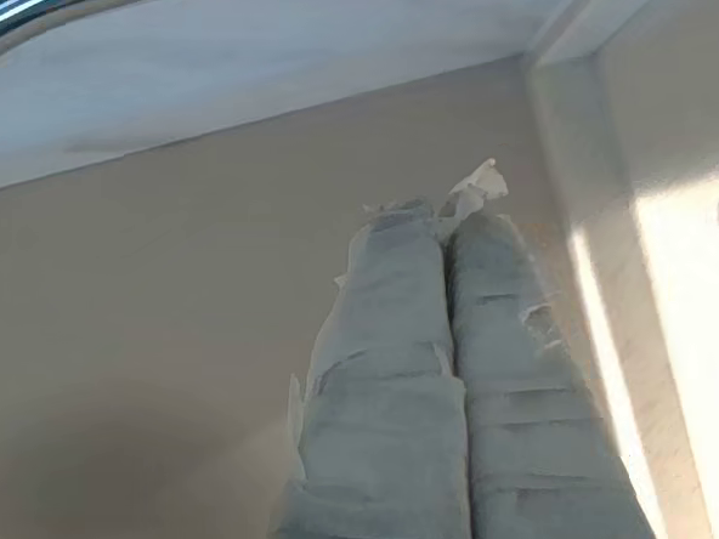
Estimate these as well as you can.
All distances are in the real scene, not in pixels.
(1) How far from pixel (20, 504) is pixel (499, 132)?
Solution: around 41.1 centimeters
(2) Estimate the real-world distance between pixel (355, 118) and pixel (381, 98).
Solution: around 2.2 centimeters
(3) Where along the depth axis is pixel (20, 504), counting from the camera?
Solution: around 52.8 centimeters
(4) Find the depth of pixel (306, 131).
Solution: around 53.0 centimeters
(5) What is the direct line distance between pixel (306, 131) and pixel (604, 163)?
Solution: around 20.1 centimeters
(6) what is distance of pixel (355, 118) to the camera
Solution: around 52.5 centimeters
